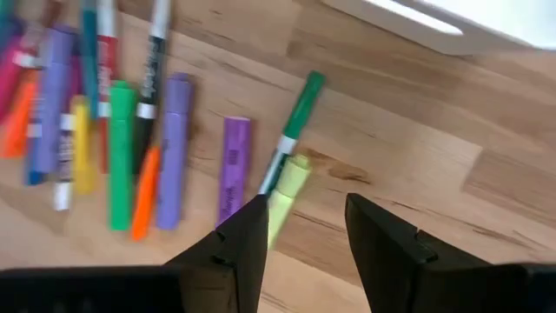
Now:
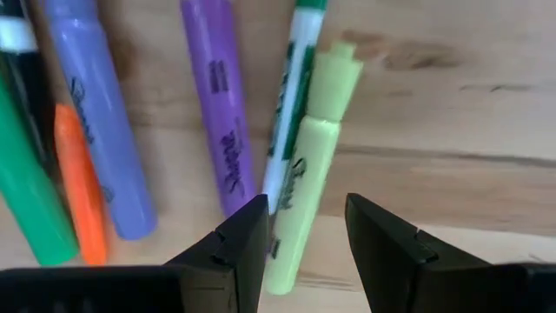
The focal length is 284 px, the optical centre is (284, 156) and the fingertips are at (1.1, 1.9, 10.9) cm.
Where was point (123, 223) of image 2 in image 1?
[161, 218]
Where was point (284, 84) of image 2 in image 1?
[268, 169]
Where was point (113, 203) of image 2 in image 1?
[161, 205]
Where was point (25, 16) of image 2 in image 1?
[155, 105]
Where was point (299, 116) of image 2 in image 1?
[271, 187]
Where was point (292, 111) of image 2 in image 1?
[268, 184]
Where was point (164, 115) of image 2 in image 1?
[202, 165]
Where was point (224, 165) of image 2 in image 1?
[224, 203]
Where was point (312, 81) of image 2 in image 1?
[282, 171]
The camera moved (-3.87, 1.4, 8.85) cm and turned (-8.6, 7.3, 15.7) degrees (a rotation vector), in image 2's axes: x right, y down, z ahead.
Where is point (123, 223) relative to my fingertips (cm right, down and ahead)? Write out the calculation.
Match in image 1: (161, 218)
Lens distortion: small, but the point shifts too little to triangulate reliably
Estimated depth ~ 12.9 cm
Right of the camera = (x - centre x) * depth / focal length = (123 - 284) * 12.9 / 284 = -7.3 cm
Down from the camera = (y - centre y) * depth / focal length = (223 - 156) * 12.9 / 284 = 3.0 cm
Offset = (right, down, depth) - fingertips = (-7.3, 3.0, 12.9) - (1.1, 1.9, 10.9) = (-8.4, 1.1, 2.0) cm
Would the fingertips close on that exact spot? no
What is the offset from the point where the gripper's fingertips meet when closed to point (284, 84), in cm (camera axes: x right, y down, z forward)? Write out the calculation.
Match in image 1: (268, 169)
Lens distortion: small
Without the rotation = (268, 169) rotated by (8.6, -7.3, -15.7) degrees = (230, 136)
Parallax in x = 230 - 284 = -54 px
Pixels from centre = 230 - 284 = -54 px
Depth = (focal length * move right - pixels from centre * move ahead) / parallax = (284 * (-3.87) - (-54) * 8.85) / (-54) = (-1099.08 - (-477.9)) / (-54) = -621.18 / (-54) = 11.5 cm
Right of the camera = (x - centre x) * depth / focal length = (284 - 284) * 11.5 / 284 = 0.0 cm
Down from the camera = (y - centre y) * depth / focal length = (84 - 156) * 11.5 / 284 = -2.9 cm
Offset = (right, down, depth) - fingertips = (0.0, -2.9, 11.5) - (1.1, 1.9, 10.9) = (-1.1, -4.8, 0.6) cm
Would the fingertips close on that exact spot? no
